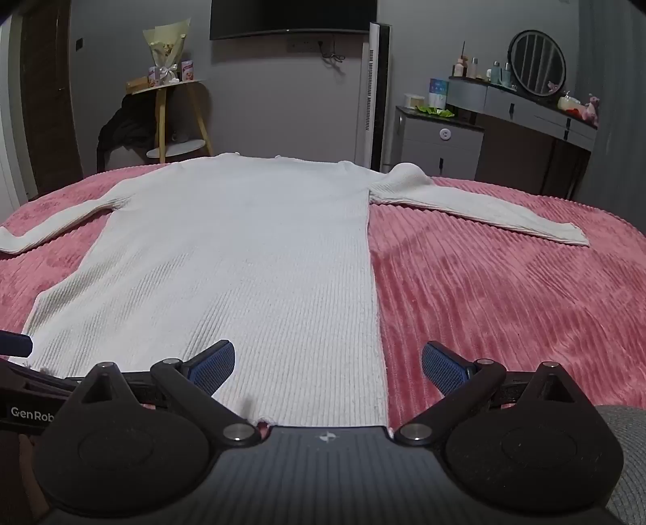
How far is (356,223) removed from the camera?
1.141ft

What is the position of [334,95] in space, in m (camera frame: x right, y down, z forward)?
(0.043, -1.050, 1.560)

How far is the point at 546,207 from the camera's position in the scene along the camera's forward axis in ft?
1.56

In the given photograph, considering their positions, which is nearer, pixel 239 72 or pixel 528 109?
pixel 528 109

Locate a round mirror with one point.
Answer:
(537, 63)

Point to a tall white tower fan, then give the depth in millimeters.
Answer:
(374,93), 1284 millimeters

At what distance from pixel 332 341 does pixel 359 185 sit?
282 millimetres

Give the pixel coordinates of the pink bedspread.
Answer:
[505, 291]

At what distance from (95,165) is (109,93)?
25.53 inches

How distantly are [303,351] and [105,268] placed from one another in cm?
25.0

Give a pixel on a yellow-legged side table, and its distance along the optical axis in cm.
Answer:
[178,117], 161.9 cm

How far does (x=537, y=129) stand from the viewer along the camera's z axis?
3.613 feet

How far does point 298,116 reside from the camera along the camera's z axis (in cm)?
165.8

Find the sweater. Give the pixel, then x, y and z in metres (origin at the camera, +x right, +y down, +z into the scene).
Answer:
(242, 263), at (-0.084, -0.010, 0.292)

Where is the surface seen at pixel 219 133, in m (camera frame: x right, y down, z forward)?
(-0.707, -0.913, 1.730)

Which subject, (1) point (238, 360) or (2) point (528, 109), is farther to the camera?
(2) point (528, 109)

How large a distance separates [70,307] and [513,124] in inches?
82.20

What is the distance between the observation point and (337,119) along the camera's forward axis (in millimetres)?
1656

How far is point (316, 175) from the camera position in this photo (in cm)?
47.8

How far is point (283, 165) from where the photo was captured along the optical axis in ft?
1.75

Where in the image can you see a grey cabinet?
[440,141]

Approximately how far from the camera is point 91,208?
0.38 metres

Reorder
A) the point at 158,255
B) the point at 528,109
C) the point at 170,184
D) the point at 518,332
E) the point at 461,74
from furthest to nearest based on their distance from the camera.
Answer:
the point at 461,74 > the point at 528,109 > the point at 170,184 > the point at 158,255 > the point at 518,332
